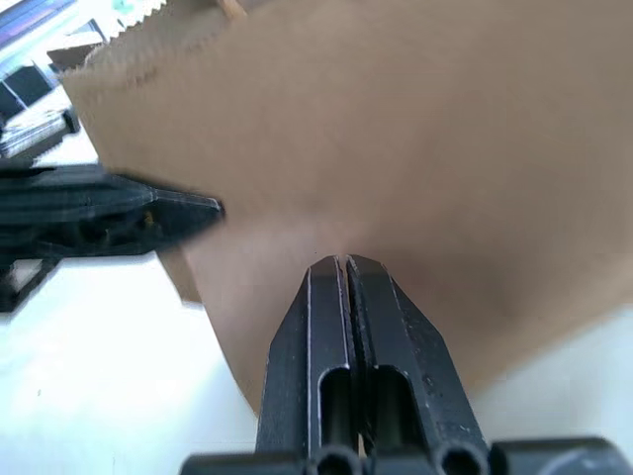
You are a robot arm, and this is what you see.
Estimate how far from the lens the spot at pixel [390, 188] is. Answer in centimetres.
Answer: I'd estimate 9.6 cm.
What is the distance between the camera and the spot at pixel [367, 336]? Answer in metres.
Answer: I'd say 0.066 m.
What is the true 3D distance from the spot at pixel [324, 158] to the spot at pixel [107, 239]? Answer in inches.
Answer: About 2.6 in apart.
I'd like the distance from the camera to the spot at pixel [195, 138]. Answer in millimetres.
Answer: About 100 mm from the camera.
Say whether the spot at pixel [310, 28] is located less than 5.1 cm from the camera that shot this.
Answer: no
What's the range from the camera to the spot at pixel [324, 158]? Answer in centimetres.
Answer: 9.7 cm or so.
